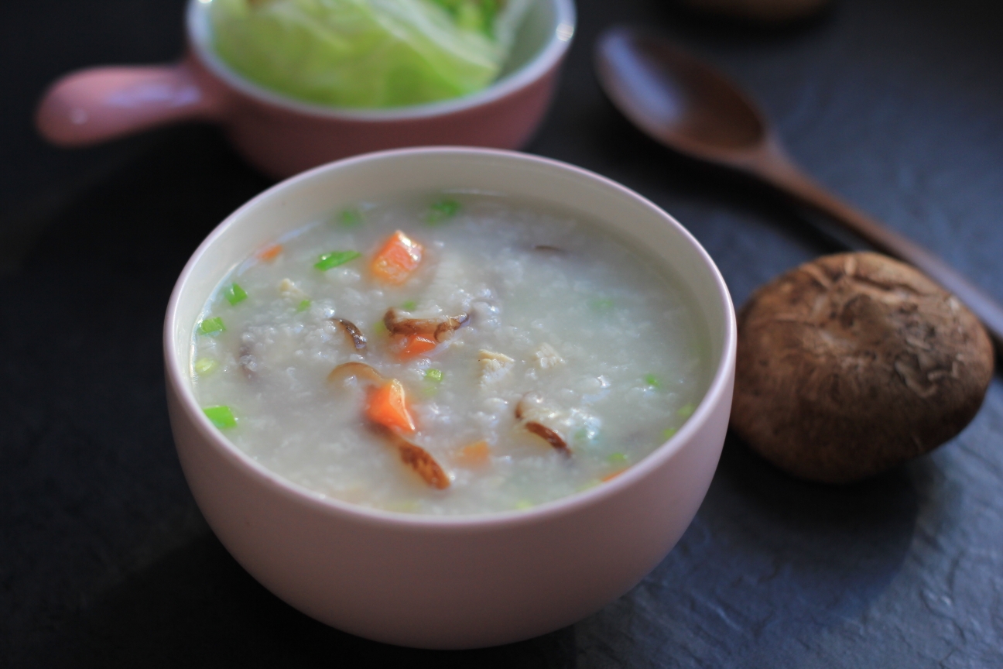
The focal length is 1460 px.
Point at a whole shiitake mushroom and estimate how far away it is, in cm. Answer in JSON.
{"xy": [856, 367], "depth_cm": 36.3}
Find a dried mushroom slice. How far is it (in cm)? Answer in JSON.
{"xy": [423, 325], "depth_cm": 32.6}
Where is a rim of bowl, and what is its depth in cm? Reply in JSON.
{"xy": [448, 519], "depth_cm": 27.4}
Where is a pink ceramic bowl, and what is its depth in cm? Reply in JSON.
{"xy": [465, 549], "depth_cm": 27.6}
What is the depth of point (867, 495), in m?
0.367
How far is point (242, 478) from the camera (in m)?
0.283
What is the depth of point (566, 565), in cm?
28.5
